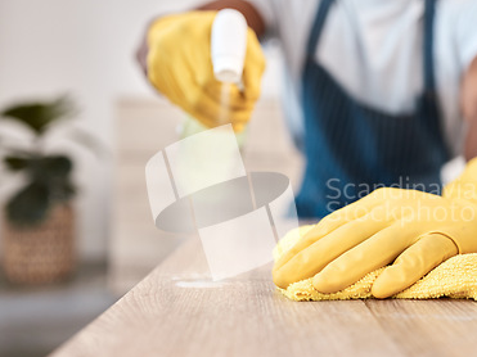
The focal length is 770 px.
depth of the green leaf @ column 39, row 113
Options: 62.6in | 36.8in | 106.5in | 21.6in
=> 106.5in
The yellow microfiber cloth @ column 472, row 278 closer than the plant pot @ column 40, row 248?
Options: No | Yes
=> Yes
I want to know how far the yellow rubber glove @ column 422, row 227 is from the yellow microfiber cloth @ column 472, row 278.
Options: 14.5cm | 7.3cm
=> 7.3cm
